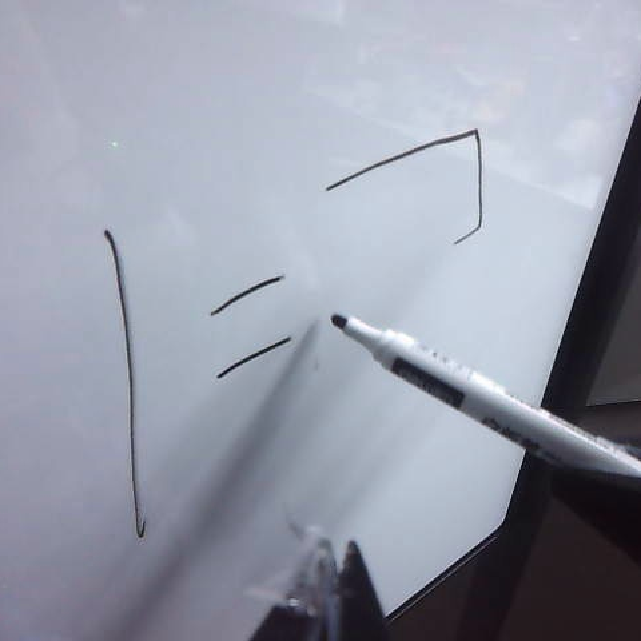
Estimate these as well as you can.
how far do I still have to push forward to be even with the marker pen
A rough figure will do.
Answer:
about 11 cm
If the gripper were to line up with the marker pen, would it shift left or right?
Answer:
right
